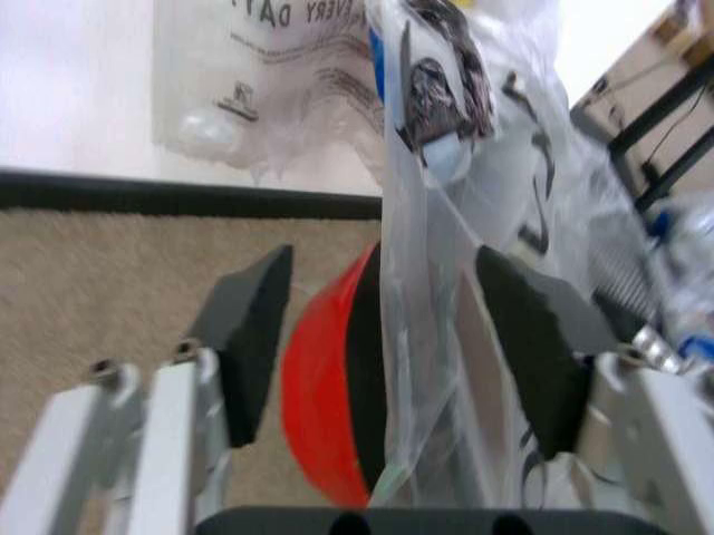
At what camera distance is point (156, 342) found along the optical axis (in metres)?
0.462

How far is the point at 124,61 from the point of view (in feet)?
1.146

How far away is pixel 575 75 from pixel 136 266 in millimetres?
705

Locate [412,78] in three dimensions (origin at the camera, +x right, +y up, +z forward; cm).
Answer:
(2.6, 6.4, 15.6)

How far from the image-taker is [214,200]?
533 millimetres

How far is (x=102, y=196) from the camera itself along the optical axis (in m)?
0.465

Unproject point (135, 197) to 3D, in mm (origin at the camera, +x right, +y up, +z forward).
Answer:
(-291, 77, 484)

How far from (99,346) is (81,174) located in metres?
0.156

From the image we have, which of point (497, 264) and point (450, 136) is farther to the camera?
point (450, 136)

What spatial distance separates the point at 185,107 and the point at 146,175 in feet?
0.630

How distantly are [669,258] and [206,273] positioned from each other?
1390 mm

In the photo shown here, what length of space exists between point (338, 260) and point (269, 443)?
25.7 cm

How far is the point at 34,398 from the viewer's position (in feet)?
1.271

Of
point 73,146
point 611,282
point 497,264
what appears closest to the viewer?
point 497,264

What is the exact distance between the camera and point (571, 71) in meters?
0.581

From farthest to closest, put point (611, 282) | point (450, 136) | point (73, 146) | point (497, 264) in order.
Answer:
1. point (73, 146)
2. point (611, 282)
3. point (450, 136)
4. point (497, 264)

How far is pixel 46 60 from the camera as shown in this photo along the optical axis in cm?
32.9

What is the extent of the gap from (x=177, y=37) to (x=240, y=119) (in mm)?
70

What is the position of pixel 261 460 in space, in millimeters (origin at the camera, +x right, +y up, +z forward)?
(-120, -184, 479)

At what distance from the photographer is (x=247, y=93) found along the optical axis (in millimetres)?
319

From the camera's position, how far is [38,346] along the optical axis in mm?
406

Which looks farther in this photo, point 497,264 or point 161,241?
point 161,241

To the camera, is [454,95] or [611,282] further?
[611,282]
